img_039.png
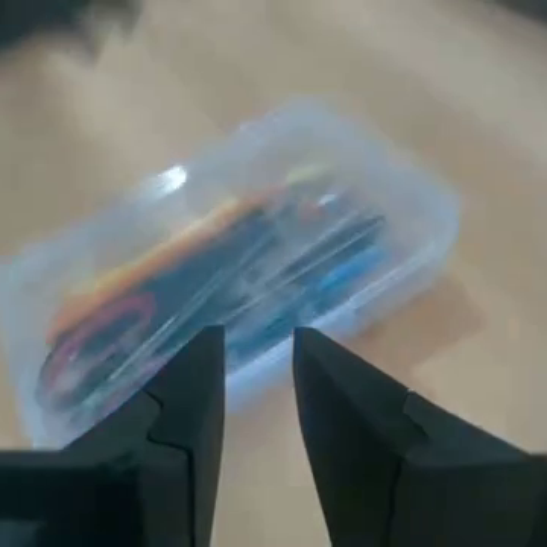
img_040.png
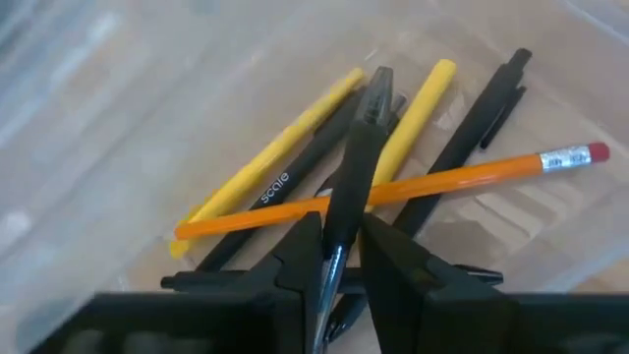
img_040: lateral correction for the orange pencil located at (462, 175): right
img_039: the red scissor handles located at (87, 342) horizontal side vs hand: left
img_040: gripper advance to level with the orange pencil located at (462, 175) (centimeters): 1.7
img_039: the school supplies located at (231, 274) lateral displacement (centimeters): 0.2 left
